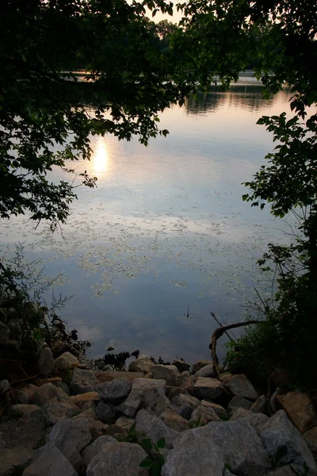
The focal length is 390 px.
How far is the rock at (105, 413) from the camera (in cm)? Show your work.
Opposite edges: (95, 407), (115, 418)
True size ≈ 30.6 cm
Size in pixels = √((115 − 95)² + (418 − 407)²) = 23 px
Distance from the camera = focal length × true size / size in pixels = 390 × 30.6 / 23 = 518.9 cm
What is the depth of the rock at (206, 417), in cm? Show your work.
Opposite edges: (189, 419), (220, 419)
True size ≈ 38.4 cm
Size in pixels = 220 − 189 = 31 px
Distance from the camera = focal length × true size / size in pixels = 390 × 38.4 / 31 = 483.1 cm
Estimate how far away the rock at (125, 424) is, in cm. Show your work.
Opposite edges: (116, 420), (133, 425)
True size ≈ 21.8 cm
Size in pixels = √((133 − 116)² + (425 − 420)²) = 18 px
Distance from the camera = focal length × true size / size in pixels = 390 × 21.8 / 18 = 472.3 cm
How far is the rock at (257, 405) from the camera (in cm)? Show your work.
Opposite edges: (263, 394), (262, 413)
True size ≈ 26.8 cm
Size in pixels = √((263 − 262)² + (413 − 394)²) = 19 px
Distance from the camera = focal length × true size / size in pixels = 390 × 26.8 / 19 = 550.1 cm
